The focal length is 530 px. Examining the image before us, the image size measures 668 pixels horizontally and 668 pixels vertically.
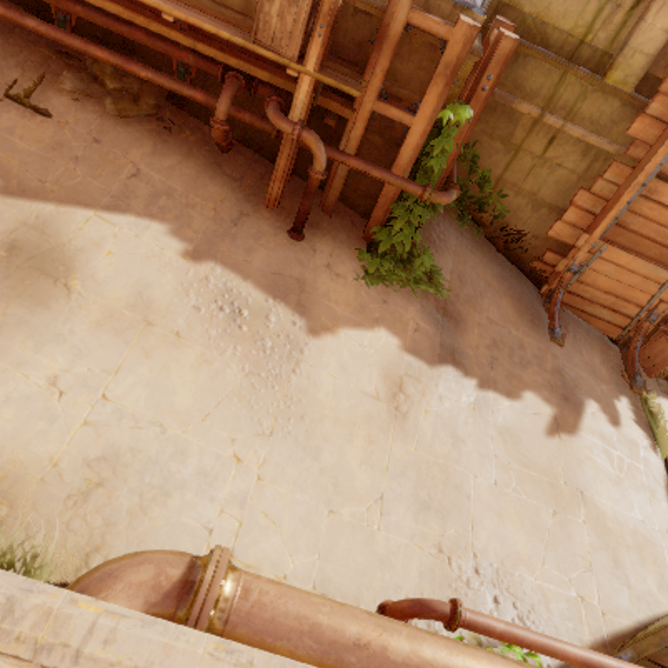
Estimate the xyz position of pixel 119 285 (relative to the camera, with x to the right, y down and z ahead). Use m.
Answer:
(-2.34, -0.50, 5.85)

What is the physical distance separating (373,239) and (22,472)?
18.2ft

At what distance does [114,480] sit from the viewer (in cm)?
449

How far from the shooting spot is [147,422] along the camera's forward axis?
5.03 meters

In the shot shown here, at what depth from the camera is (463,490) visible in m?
6.18

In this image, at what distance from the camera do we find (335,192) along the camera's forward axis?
7639mm

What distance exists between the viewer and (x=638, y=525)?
23.2 ft

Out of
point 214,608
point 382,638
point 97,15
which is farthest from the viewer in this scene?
point 97,15

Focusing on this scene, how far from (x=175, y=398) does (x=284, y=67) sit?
14.6ft

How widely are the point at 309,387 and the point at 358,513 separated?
1563 millimetres

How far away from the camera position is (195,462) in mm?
4991

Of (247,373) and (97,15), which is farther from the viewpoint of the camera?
(97,15)

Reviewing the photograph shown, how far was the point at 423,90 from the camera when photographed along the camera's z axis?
6.97 metres

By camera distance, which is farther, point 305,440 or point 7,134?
point 7,134

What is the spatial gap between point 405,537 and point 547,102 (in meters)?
6.91

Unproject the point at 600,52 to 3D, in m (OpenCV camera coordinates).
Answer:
(3.84, -4.01, 8.15)

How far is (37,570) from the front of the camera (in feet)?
11.5

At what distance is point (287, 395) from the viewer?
5.98 m

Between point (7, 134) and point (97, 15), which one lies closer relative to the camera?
point (7, 134)

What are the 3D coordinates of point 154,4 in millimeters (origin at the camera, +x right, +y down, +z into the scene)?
(-1978, -3581, 6213)

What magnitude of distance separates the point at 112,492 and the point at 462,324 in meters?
5.64

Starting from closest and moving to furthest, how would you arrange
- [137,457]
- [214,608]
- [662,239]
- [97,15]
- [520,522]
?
[214,608] < [137,457] < [520,522] < [97,15] < [662,239]

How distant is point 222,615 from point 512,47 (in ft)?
22.2
